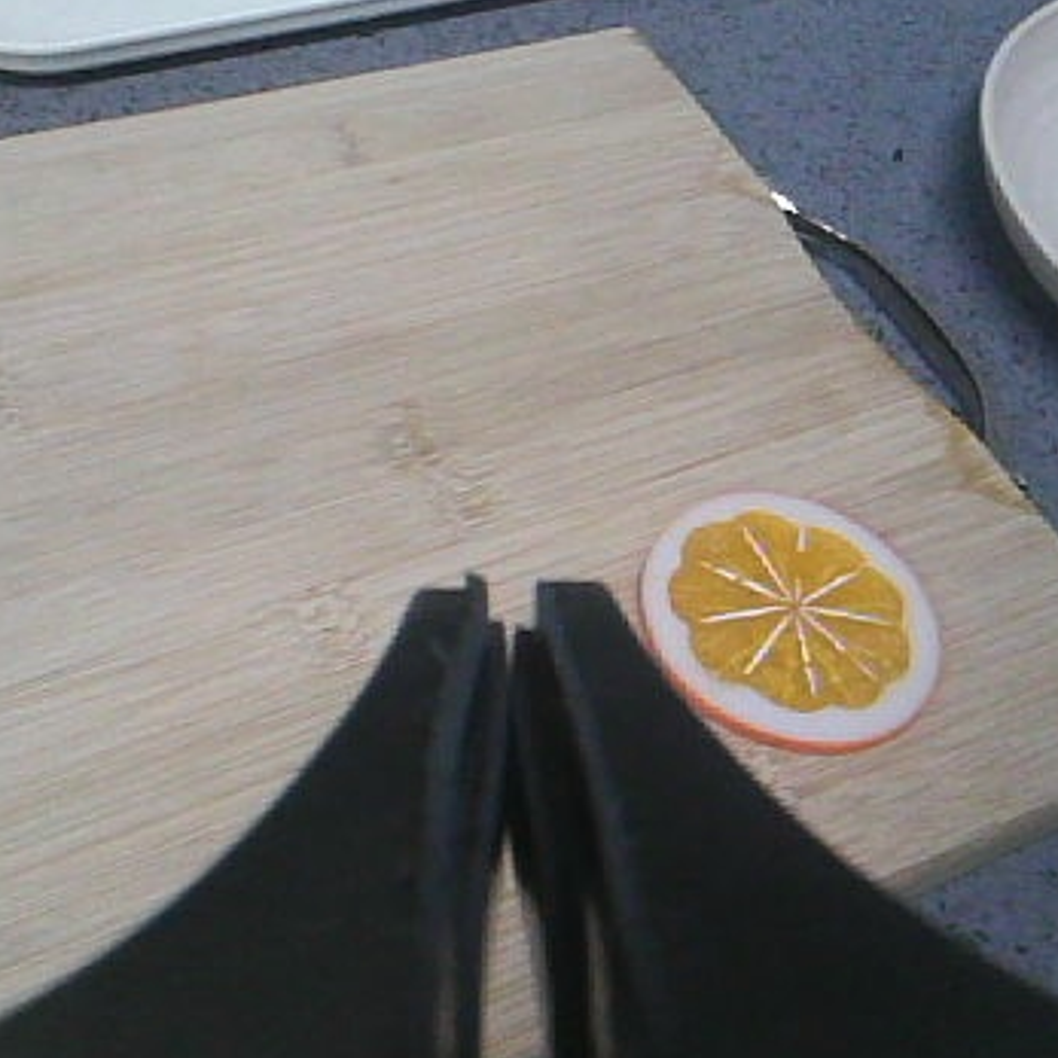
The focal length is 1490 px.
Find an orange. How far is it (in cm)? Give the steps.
Position in the image: (788, 620)
Edge pixels: (650, 553), (929, 692)
Apparent size = √((929 − 650)² + (692 − 553)²) = 312 px
Physical size ≈ 5.8 cm
Distance = focal length × physical size ÷ apparent size = 1490 × 5.8 ÷ 312 = 27.7 cm
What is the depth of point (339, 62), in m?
0.43
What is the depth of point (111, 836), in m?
0.25
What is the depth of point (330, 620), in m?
0.29
